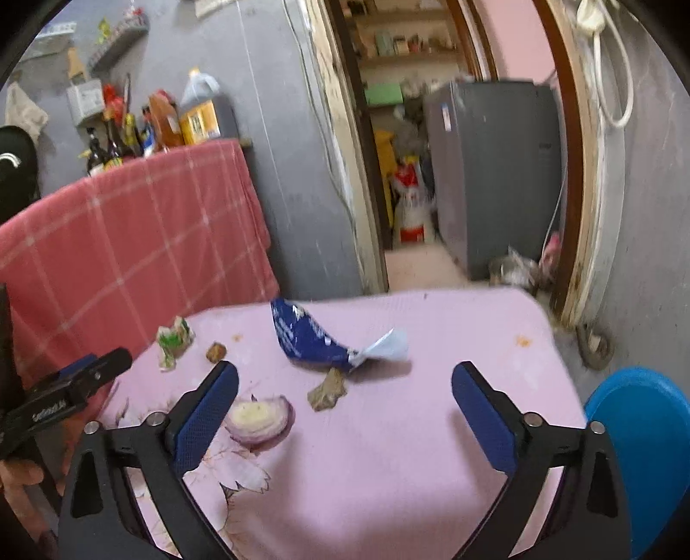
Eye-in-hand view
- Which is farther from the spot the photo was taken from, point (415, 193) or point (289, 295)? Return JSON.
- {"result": "point (415, 193)"}
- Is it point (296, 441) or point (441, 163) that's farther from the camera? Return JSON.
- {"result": "point (441, 163)"}
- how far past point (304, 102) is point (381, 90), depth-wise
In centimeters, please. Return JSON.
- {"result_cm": 78.3}
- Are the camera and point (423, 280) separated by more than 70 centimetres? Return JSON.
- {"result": true}
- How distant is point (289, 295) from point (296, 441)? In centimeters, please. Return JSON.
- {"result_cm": 67.1}
